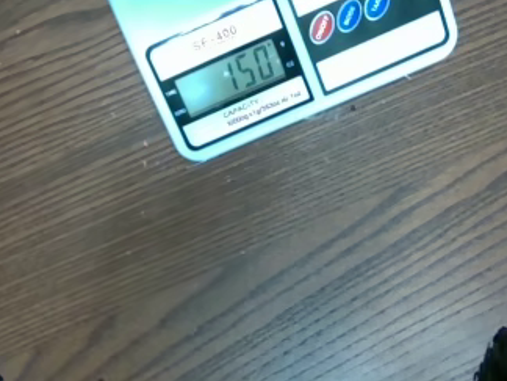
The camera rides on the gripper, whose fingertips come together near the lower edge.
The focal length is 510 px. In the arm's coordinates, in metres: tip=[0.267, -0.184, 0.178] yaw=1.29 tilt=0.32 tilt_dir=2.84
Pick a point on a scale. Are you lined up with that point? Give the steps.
Scale: at (280, 3)
Spot straight below the gripper: (243, 202)
Error right in the picture ≈ 0.018 m
Error up in the picture ≈ 0.101 m
Picture right, in the arm's axes = (cos(yaw), sin(yaw)) = (cos(1.29), sin(1.29)) = (0.277, 0.961)
Picture up, in the arm's axes = (-sin(yaw), cos(yaw)) = (-0.961, 0.277)
Move = error right · picture right + error up · picture up = 0.018 · (0.277, 0.961) + 0.101 · (-0.961, 0.277) = (-0.092, 0.045) m
Target = tip + move = (0.267, -0.184) + (-0.092, 0.045) = (0.175, -0.139) m
Distance to move = √((-0.092)² + 0.045²) = 0.102 m
Lined up (within 0.02 m)? 0.102 ≥ 0.02, so no
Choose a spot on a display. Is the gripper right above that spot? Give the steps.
Display: at (249, 69)
Spot straight below the gripper: (243, 202)
Error right in the picture ≈ 0.003 m
Error up in the picture ≈ 0.070 m
Picture right, in the arm's axes = (cos(yaw), sin(yaw)) = (cos(1.29), sin(1.29)) = (0.277, 0.961)
Picture up, in the arm's axes = (-sin(yaw), cos(yaw)) = (-0.961, 0.277)
Move = error right · picture right + error up · picture up = 0.003 · (0.277, 0.961) + 0.070 · (-0.961, 0.277) = (-0.066, 0.022) m
Target = tip + move = (0.267, -0.184) + (-0.066, 0.022) = (0.201, -0.162) m
Distance to move = √((-0.066)² + 0.022²) = 0.070 m
Lined up (within 0.02 m)? 0.070 ≥ 0.02, so no
